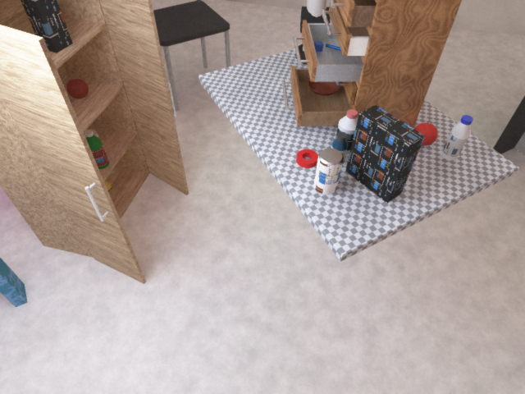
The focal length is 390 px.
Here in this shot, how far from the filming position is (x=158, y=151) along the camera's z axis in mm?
1889

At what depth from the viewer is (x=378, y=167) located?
104.1cm

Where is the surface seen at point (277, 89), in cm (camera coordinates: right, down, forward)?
(5.6, -40.0, 144.6)

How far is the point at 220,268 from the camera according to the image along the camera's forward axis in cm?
172.1

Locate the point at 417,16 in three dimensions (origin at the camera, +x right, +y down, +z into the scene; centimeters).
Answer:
(39.4, -45.8, 98.9)

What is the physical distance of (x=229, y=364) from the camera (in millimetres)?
1453

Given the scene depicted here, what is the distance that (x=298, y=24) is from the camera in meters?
3.301

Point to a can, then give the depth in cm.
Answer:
(328, 171), 102.7 cm

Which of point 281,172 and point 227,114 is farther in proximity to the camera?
point 227,114

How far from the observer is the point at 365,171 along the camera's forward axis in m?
1.090

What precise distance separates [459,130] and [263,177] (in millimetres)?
1125

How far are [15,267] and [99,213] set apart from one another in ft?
2.447

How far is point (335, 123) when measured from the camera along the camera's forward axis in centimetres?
127.1

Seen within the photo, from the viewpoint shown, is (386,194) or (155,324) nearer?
(386,194)

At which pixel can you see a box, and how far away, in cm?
(383, 153), 100.1 cm

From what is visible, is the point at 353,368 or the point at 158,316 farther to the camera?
the point at 158,316

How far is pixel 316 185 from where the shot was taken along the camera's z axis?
109.3 centimetres

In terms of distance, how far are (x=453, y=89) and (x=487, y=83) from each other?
28.3cm

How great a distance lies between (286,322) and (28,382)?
3.170 ft
